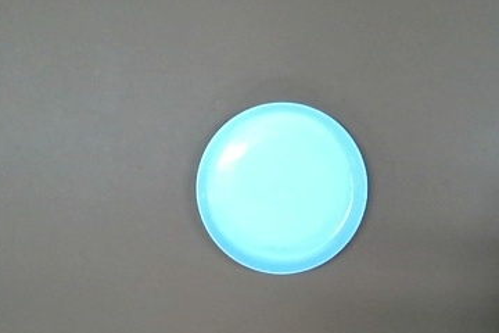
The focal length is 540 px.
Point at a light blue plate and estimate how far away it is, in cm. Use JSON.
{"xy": [282, 175], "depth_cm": 59.5}
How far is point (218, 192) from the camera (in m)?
0.599
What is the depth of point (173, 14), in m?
0.589
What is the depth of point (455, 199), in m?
0.594
